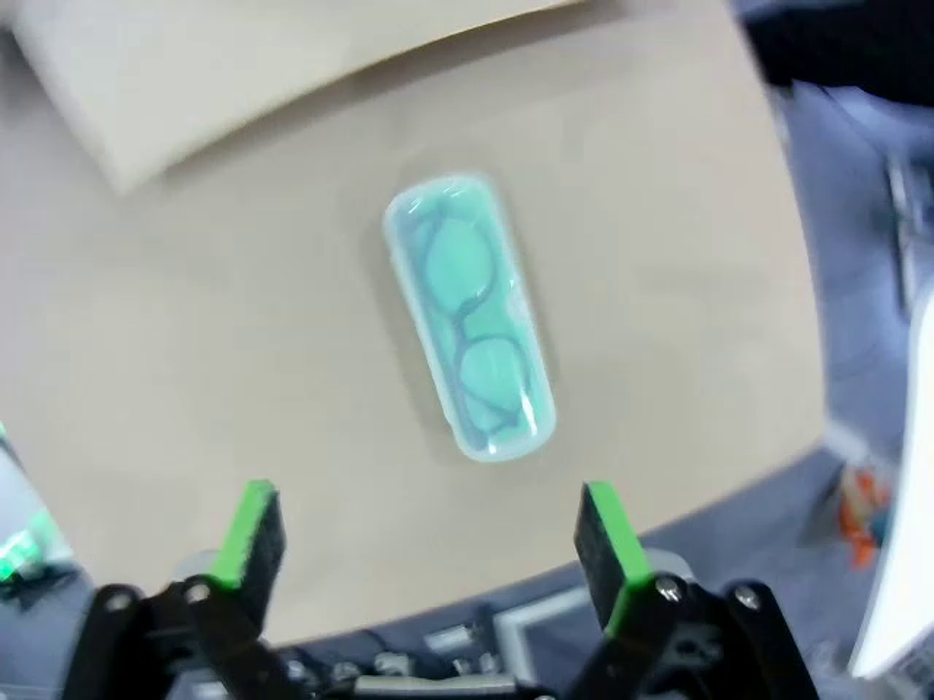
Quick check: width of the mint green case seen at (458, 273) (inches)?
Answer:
Looks like 2.5 in.
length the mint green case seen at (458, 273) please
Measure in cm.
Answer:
Somewhere around 16.4 cm.
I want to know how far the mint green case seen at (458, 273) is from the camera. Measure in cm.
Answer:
It's 27.8 cm away.
